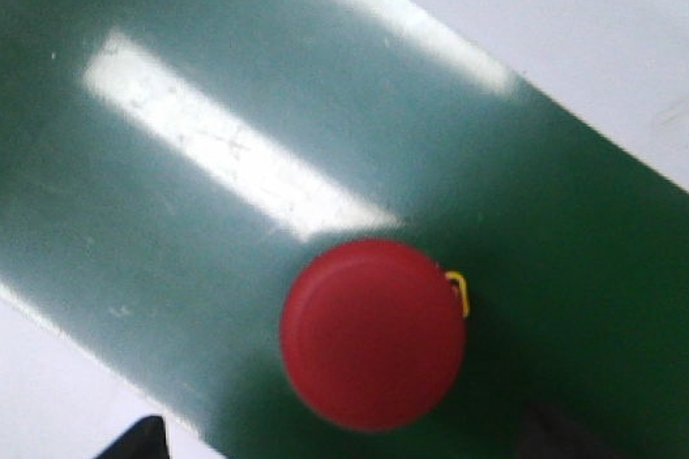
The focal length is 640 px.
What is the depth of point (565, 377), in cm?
20.1
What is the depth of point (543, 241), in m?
0.200
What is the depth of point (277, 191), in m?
0.203
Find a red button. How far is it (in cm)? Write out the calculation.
Position in the image: (373, 325)
Opposite edges: (372, 239), (372, 429)
Span in pixels = 429 - 239 = 190 px
True span ≈ 4.3 cm
Depth = focal length × true span / span in pixels = 640 × 4.3 / 190 = 14.5 cm
